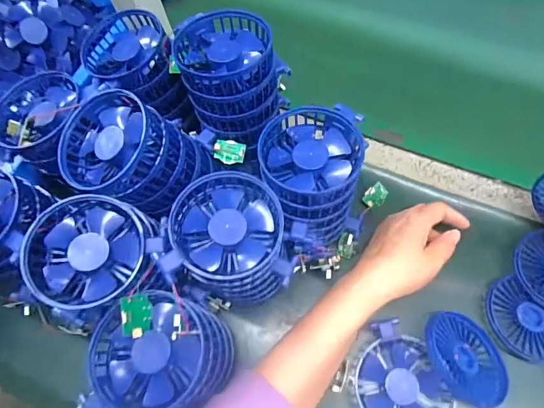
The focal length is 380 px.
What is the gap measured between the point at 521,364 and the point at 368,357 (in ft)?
0.477

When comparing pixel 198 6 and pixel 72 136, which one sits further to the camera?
pixel 198 6

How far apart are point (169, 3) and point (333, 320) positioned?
0.575m

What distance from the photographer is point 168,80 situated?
15.49 inches

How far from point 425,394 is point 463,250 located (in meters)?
0.156

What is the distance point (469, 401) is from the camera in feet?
1.097

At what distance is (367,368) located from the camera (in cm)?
38.7

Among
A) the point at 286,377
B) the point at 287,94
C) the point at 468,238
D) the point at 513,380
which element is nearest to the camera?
the point at 286,377

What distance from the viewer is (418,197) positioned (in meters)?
0.451

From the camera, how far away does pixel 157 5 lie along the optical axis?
0.434 meters

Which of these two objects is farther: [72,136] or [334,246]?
[334,246]

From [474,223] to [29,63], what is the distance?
57.3 cm

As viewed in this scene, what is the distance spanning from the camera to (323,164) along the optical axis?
0.328 meters

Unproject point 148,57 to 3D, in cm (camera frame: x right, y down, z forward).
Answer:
(-12.4, -14.7, 38.2)

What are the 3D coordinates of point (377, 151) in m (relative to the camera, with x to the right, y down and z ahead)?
(0.133, -0.066, 0.472)

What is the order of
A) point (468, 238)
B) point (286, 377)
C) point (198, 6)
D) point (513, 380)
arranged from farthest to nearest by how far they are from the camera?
point (198, 6), point (468, 238), point (513, 380), point (286, 377)

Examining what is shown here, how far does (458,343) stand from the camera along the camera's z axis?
0.364 m

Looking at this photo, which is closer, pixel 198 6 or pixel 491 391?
pixel 491 391

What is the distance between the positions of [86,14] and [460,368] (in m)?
0.612

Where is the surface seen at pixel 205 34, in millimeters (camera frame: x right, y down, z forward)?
(-64, -163, 362)

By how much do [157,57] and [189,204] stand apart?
0.167 m

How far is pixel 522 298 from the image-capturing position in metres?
0.386

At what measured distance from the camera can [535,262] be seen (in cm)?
39.1
